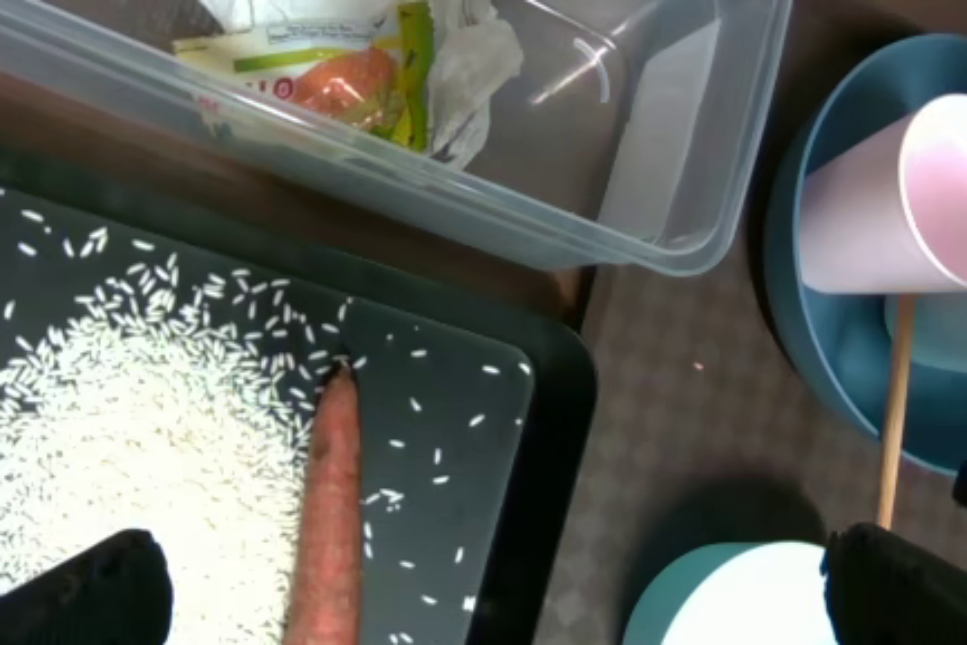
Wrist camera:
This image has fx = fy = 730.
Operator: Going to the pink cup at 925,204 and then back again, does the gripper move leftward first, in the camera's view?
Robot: no
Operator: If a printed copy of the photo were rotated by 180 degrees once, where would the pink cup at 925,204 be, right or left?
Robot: left
